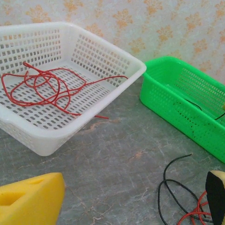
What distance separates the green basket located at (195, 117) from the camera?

~43.3 cm.

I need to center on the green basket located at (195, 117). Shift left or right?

Right.

